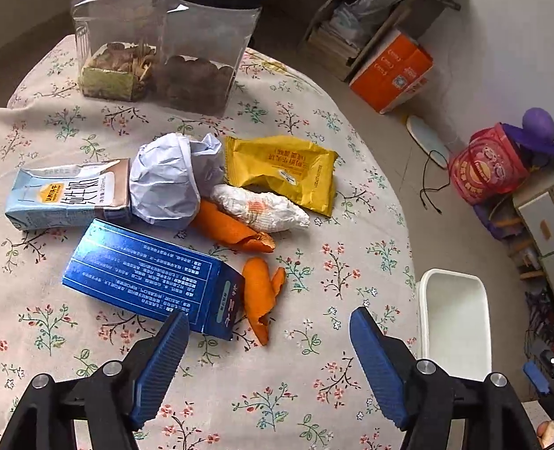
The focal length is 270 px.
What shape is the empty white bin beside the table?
It is a rectangle with rounded corners.
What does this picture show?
A two-fingered gripper is held over a cluttered table with a patterned cloth, with a white bin and other household items on the floor nearby.
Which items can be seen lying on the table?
There are two clear containers, two boxes, crumpled white paper or tissue, a yellow packet and orange peel-like pieces.
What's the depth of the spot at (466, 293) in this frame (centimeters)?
Approximately 40.7 cm.
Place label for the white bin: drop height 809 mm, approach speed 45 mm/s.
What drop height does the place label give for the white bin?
809 mm
